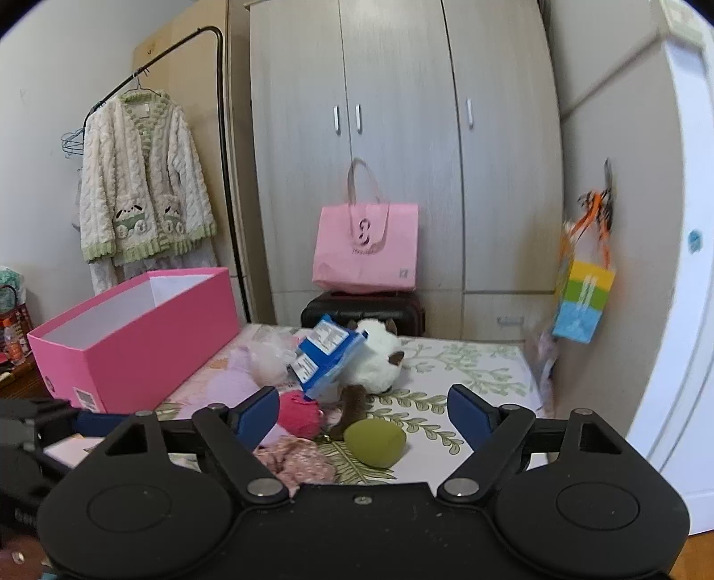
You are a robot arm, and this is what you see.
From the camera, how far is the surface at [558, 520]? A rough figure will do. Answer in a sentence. The camera is separated from the surface at [558, 520] by 4 centimeters.
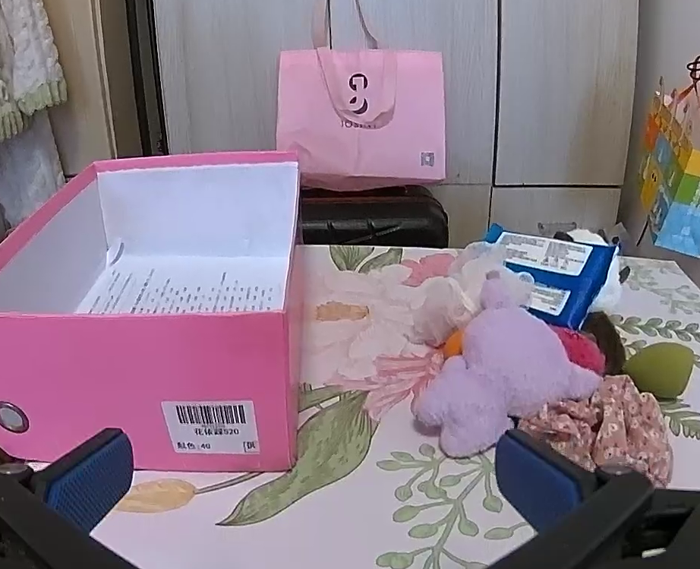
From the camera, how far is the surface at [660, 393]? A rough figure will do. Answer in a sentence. The camera is separated from the surface at [660, 393] by 36 centimeters.
